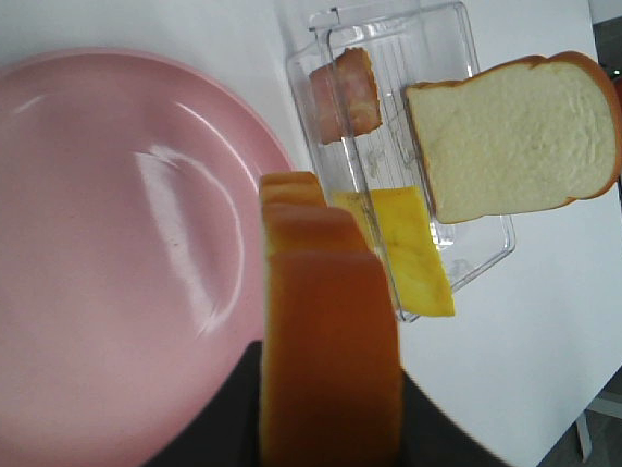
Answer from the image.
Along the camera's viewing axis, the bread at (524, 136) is 14.2 inches out.
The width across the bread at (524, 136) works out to 5.2 inches.
